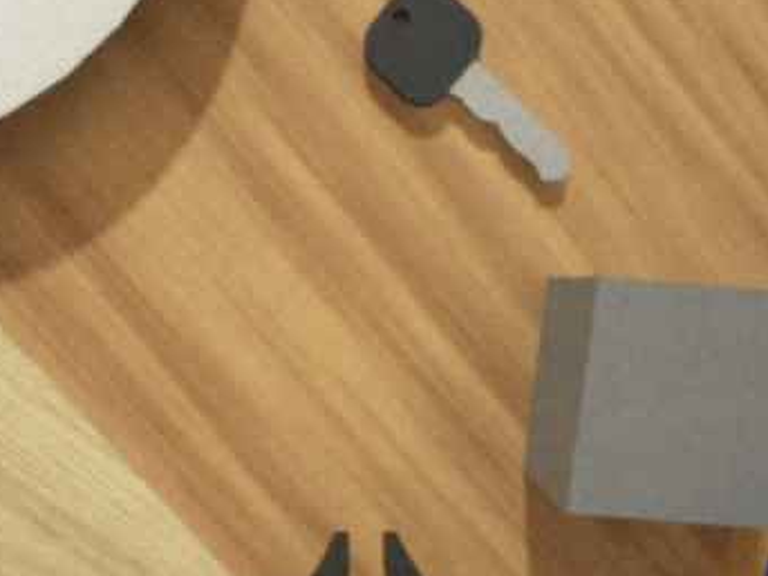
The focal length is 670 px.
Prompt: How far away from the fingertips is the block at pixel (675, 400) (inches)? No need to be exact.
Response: around 3 in

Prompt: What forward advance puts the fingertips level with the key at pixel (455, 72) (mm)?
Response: around 13 mm

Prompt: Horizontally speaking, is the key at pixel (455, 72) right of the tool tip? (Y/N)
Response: Y

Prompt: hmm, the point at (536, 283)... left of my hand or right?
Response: right

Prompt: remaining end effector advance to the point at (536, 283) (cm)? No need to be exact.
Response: around 2 cm

